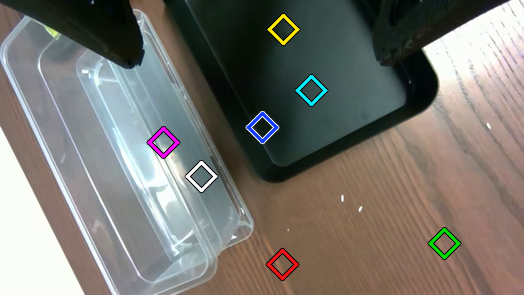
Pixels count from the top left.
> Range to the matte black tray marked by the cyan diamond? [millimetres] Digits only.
291
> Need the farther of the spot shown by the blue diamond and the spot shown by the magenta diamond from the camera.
spot shown by the blue diamond
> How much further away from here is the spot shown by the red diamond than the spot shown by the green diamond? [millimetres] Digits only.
59
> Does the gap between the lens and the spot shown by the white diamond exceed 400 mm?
nope
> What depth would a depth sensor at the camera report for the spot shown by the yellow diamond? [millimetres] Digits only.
292
